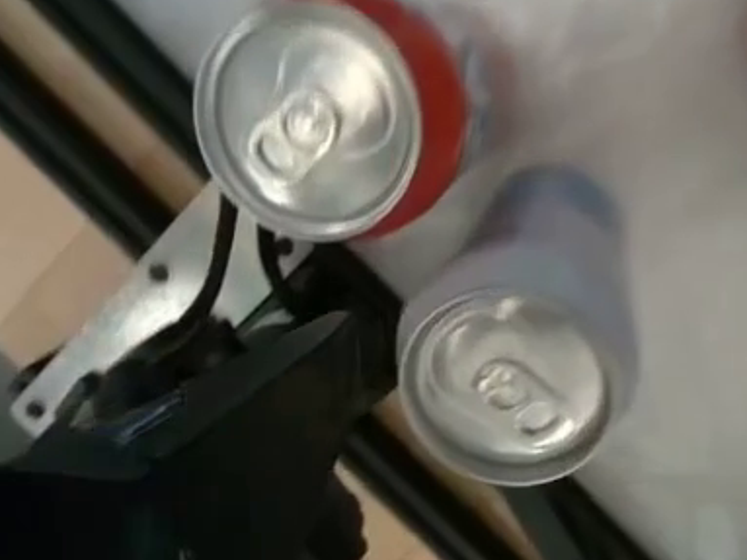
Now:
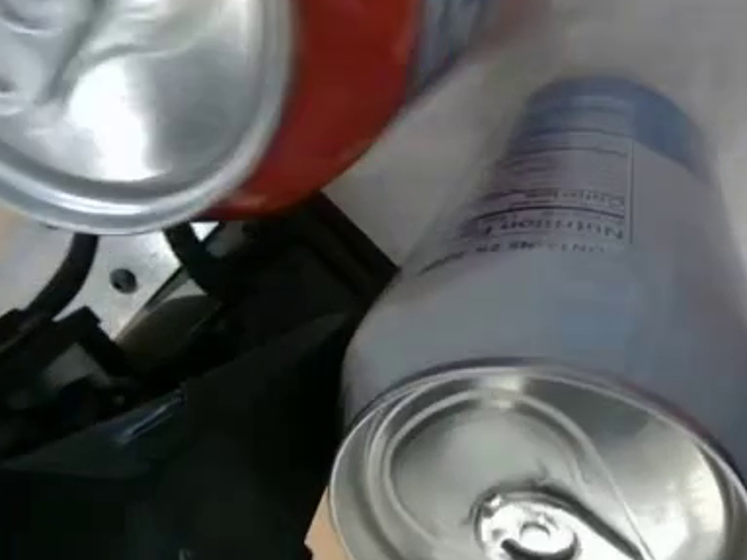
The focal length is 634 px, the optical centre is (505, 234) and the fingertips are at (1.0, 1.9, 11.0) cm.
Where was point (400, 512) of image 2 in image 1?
[435, 388]
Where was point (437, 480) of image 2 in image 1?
[459, 360]
